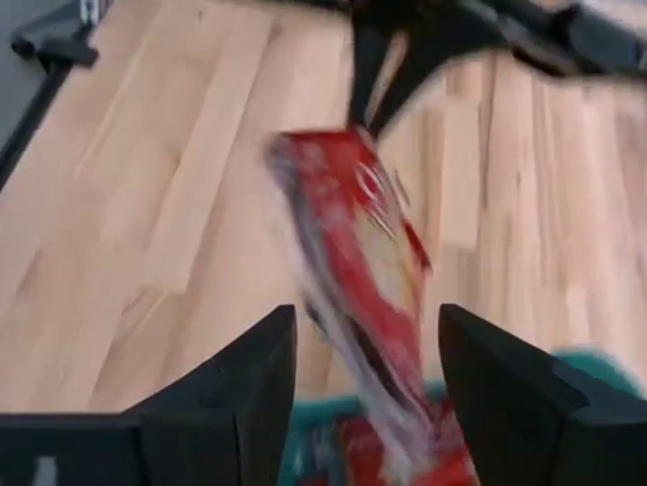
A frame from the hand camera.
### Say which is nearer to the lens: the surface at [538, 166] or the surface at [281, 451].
surface at [281, 451]

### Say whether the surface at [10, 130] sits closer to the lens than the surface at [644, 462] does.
no

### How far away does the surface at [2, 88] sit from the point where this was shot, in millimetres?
455

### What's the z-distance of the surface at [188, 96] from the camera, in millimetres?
488

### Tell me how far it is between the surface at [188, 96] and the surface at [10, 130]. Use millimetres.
177

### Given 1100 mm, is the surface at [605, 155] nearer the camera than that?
yes

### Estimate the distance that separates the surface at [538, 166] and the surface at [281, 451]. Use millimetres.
513

